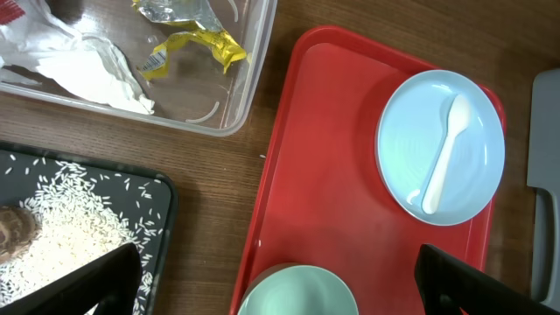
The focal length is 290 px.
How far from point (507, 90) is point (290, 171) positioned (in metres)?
0.339

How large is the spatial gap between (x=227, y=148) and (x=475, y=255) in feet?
1.099

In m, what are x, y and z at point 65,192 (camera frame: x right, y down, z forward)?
(-0.193, 0.030, 0.252)

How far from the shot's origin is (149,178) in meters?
0.270

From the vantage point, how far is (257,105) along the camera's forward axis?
0.304 metres

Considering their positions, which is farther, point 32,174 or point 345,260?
point 345,260

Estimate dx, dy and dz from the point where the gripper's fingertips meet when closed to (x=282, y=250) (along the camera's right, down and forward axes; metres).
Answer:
(0.003, 0.064, 0.205)

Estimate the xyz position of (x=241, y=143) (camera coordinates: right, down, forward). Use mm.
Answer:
(-40, -16, 298)

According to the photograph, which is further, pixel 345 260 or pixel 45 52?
pixel 345 260

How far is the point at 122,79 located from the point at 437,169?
35.7cm

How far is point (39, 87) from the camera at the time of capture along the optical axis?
0.248 metres

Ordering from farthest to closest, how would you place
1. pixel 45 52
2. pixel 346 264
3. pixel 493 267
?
1. pixel 493 267
2. pixel 346 264
3. pixel 45 52

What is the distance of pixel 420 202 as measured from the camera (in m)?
0.340

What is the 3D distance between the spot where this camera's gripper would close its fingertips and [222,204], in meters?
0.204

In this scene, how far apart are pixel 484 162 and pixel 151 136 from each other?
402 millimetres

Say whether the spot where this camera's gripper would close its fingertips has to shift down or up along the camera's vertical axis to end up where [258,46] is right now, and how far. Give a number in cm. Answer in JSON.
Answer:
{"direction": "up", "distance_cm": 11.6}

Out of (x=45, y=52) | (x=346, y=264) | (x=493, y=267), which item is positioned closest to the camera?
(x=45, y=52)

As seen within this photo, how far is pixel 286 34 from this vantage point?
31.6 centimetres

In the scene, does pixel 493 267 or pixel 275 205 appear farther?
pixel 493 267

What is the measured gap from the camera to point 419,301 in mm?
340

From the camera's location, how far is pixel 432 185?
34.3 centimetres

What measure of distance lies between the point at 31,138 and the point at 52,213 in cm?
7.0

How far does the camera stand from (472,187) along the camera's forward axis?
1.186ft

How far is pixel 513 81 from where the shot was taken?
39.9cm

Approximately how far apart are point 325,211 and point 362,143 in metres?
0.090

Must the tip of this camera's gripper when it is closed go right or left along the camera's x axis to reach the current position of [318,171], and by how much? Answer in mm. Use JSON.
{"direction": "right", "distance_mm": 44}

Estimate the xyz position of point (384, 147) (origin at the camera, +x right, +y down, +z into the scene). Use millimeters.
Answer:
(122, -13, 333)
